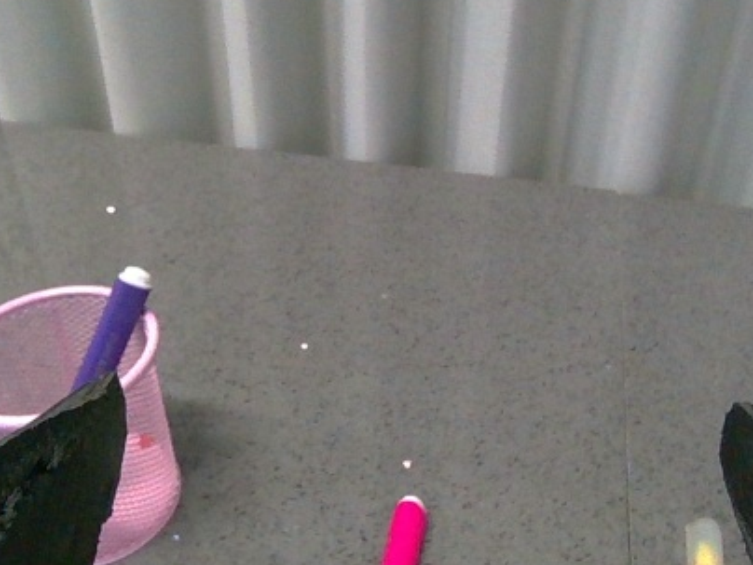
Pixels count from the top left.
- Which way do you tap the pink cup at (12, 362), right or left in this view, to close the gap between it and the purple pen at (127, 301)?
- right
- If this photo were flipped left-to-right, would the purple pen at (127, 301) appear to the left or right of the pink cup at (12, 362)?
- left
